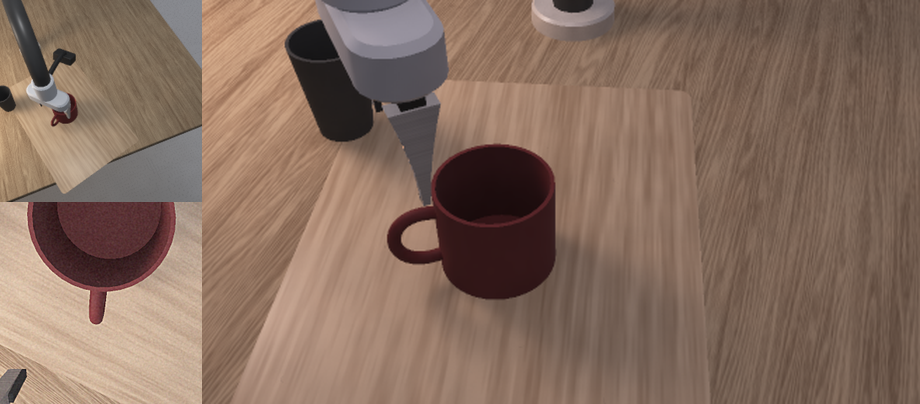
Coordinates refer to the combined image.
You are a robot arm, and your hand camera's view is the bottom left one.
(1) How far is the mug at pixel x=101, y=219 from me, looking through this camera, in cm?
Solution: Approximately 27.4 cm.
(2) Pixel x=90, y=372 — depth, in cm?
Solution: Maybe 33.3 cm.
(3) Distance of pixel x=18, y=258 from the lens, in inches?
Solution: Pixel x=18, y=258 sits about 11.7 in away.
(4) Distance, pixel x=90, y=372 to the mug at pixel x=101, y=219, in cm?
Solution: 14.6 cm or so.
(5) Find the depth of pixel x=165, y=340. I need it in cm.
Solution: Depth: 31.4 cm.
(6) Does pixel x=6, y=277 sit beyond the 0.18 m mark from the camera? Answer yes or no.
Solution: yes
